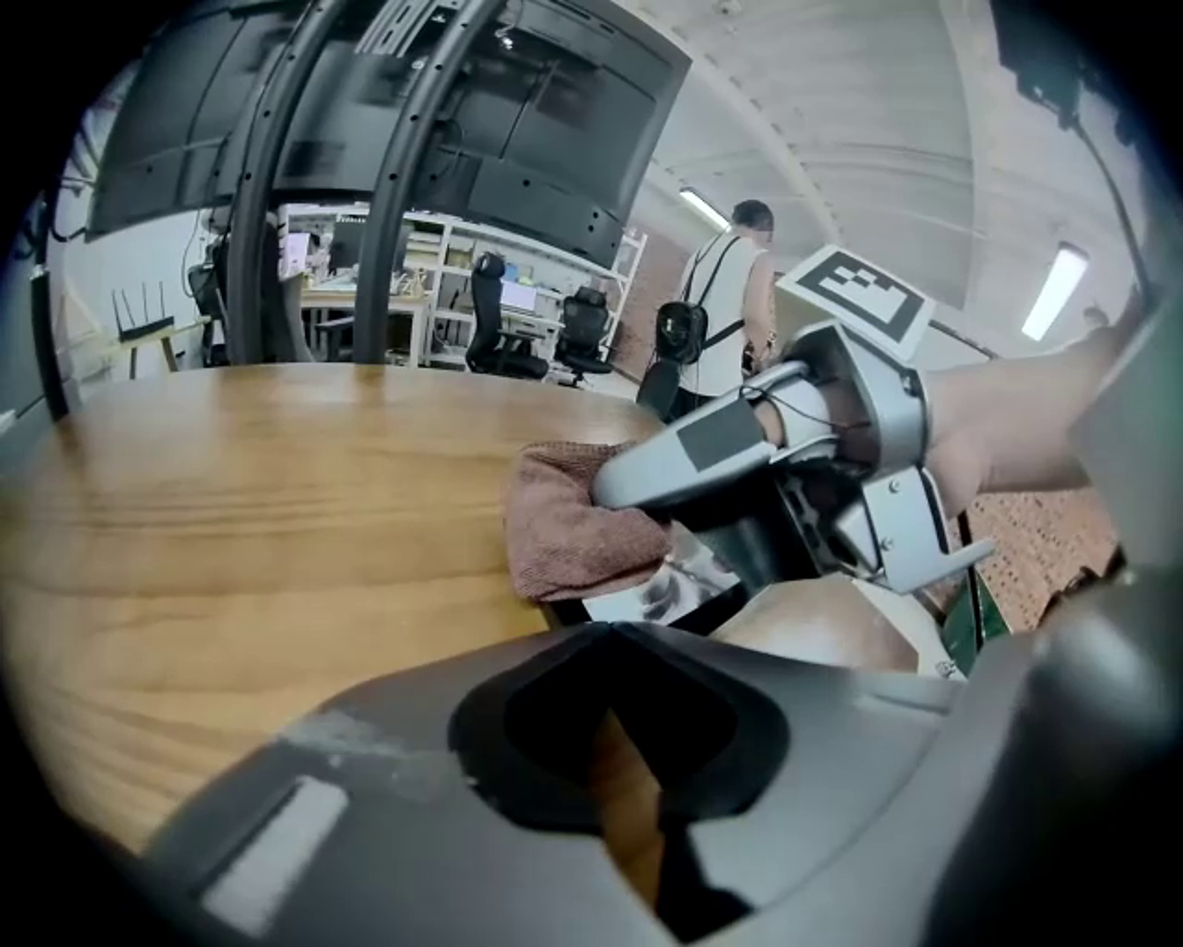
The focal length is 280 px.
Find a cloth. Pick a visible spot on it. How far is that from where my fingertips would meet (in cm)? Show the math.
Where the fingertips would meet: at (615, 610), depth: about 11.0 cm
Cloth: at (564, 520), depth: about 12.2 cm
Ahead = object depth - fingertip depth = 12.2 - 11.0 = 1.2 cm
Right of the fingertips: about -2.2 cm
Down from the fingertips: about -3.7 cm
Total distance = sqrt(ahead^2 + right^2 + down^2) = sqrt(1.2^2 + (-2.2)^2 + (-3.7)^2) = 4.5 cm
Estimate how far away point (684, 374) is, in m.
1.236
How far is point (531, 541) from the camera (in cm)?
12.1
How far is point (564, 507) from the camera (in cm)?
12.5
